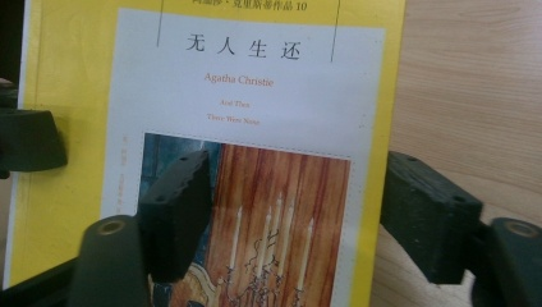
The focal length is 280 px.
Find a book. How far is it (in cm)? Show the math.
Position in the image: (253, 79)
Edge pixels: (62, 135), (386, 160)
Size in pixels = sqrt((386 - 62)**2 + (160 - 135)**2) = 325 px
Actual size ~ 11.4 cm
Depth = focal length * actual size / size in pixels = 280 * 11.4 / 325 = 9.8 cm
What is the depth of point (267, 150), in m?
0.090
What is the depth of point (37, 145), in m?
0.106
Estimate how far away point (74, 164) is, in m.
0.102
